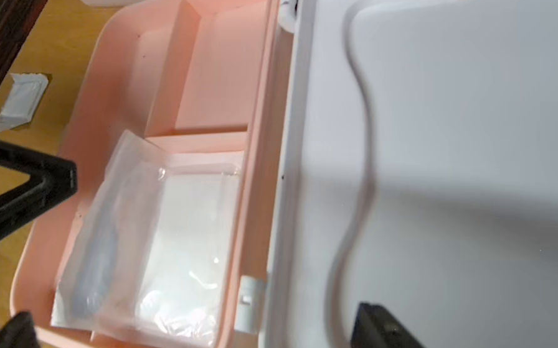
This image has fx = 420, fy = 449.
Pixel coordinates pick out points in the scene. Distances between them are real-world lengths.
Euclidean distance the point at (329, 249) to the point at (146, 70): 18.7 cm
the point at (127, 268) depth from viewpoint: 22.7 cm
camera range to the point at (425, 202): 20.3 cm
